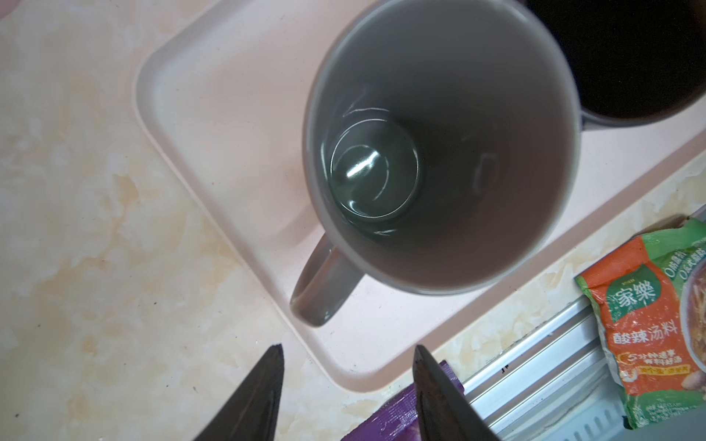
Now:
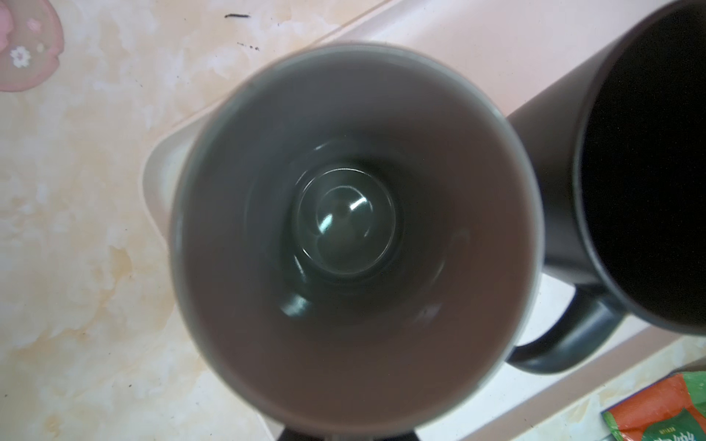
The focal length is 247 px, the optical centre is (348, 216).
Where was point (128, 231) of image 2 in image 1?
[129, 158]
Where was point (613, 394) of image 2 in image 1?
[584, 261]
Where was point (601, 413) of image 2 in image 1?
[574, 278]
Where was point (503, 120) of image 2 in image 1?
moved
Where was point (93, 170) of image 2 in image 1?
[83, 99]
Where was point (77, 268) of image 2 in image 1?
[85, 199]
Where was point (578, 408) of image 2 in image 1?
[555, 276]
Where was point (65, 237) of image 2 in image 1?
[67, 170]
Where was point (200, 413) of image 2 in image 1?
[224, 319]
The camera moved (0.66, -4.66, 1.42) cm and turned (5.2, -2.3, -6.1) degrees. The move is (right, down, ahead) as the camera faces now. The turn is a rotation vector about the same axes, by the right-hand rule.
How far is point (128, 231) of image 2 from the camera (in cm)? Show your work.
Match in image 1: (129, 158)
Lens distortion: small
Corrected for the turn = (129, 158) rotated by (-5.2, 2.3, 6.1) degrees = (156, 162)
Parallax in y = 162 - 231 = -69 px
Pixels from centre = 162 - 216 = -54 px
Depth = (focal length * move down - pixels from centre * move ahead) / parallax = (247 * (-4.66) - (-54) * 1.42) / (-69) = (-1151.02 - (-76.68)) / (-69) = -1074.34 / (-69) = 15.6 cm
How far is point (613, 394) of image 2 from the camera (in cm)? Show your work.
Match in image 1: (584, 261)
Lens distortion: small, but non-square pixels can throw off triangulation
Depth by eye ~ 17.8 cm
